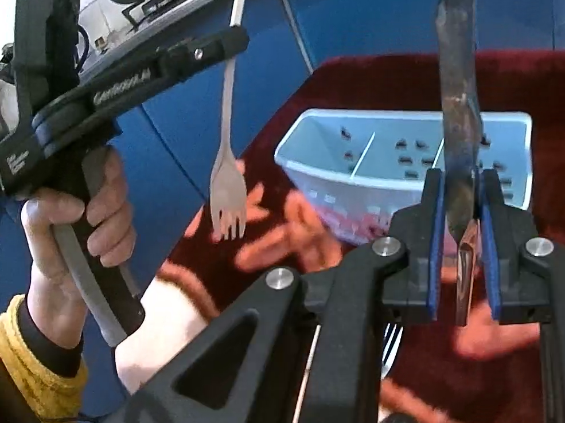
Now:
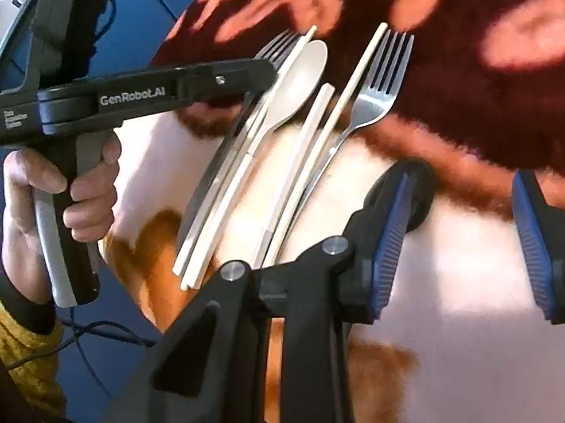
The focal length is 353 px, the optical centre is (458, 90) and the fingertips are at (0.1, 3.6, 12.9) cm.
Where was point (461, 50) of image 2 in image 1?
[438, 339]
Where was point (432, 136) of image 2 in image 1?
[416, 399]
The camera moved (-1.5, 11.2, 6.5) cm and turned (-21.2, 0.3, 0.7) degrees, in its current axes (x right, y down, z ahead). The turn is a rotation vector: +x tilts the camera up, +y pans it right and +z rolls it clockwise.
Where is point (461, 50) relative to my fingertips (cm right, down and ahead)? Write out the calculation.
Match in image 1: (438, 339)
Lens distortion: too large to triangulate
Estimated depth ≈ 19.3 cm
Right of the camera = (x - centre x) * depth / focal length = (461 - 458) * 19.3 / 353 = 0.2 cm
Down from the camera = (y - centre y) * depth / focal length = (50 - 90) * 19.3 / 353 = -2.2 cm
Offset = (right, down, depth) - fingertips = (0.2, -2.2, 19.3) - (0.1, 3.6, 12.9) = (0.1, -5.8, 6.4) cm
Would closing now pinch that exact spot? no
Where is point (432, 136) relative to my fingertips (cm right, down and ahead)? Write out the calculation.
Match in image 1: (416, 399)
Lens distortion: too large to triangulate
Estimated depth ≈ 16.6 cm
Right of the camera = (x - centre x) * depth / focal length = (432 - 458) * 16.6 / 353 = -1.2 cm
Down from the camera = (y - centre y) * depth / focal length = (136 - 90) * 16.6 / 353 = 2.2 cm
Offset = (right, down, depth) - fingertips = (-1.2, 2.2, 16.6) - (0.1, 3.6, 12.9) = (-1.3, -1.4, 3.7) cm
Would closing now pinch that exact spot? no
